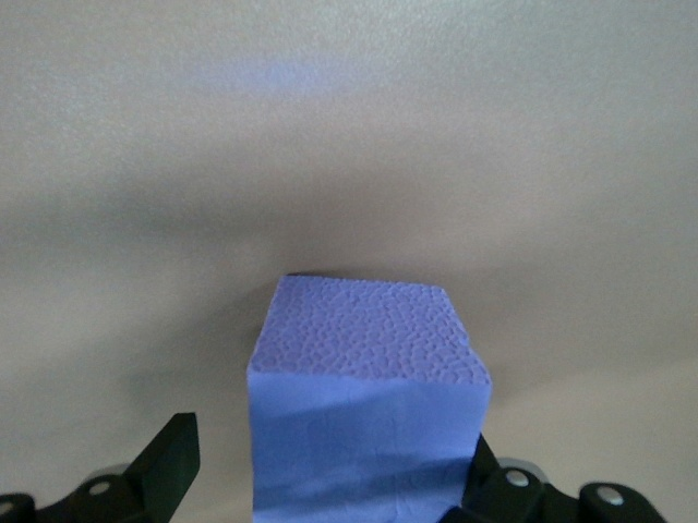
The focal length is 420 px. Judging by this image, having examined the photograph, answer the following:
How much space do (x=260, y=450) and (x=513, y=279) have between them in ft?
0.341

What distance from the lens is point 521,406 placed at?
7.00 inches

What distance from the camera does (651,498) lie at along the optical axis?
200 mm

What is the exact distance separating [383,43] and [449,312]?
3.34 inches

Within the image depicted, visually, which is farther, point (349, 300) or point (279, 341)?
point (349, 300)

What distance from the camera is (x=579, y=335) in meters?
0.165

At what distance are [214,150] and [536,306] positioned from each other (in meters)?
0.128

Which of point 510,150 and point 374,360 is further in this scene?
point 510,150

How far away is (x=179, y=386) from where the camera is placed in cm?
16.9

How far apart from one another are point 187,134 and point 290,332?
7.1cm

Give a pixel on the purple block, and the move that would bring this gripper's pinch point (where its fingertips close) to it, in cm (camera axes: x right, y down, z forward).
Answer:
(371, 338), offset (1.6, -3.9, -4.6)

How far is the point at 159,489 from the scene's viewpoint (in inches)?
4.64

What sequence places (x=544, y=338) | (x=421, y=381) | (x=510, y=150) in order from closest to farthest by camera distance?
1. (x=421, y=381)
2. (x=510, y=150)
3. (x=544, y=338)

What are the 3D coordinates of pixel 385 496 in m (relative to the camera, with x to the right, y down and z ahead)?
(0.009, 0.065, 0.116)

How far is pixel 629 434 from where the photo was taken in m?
0.185

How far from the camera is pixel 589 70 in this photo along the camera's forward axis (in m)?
0.128

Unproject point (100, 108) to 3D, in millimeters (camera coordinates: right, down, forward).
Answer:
(-77, -48, 129)

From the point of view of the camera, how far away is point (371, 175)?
0.139m
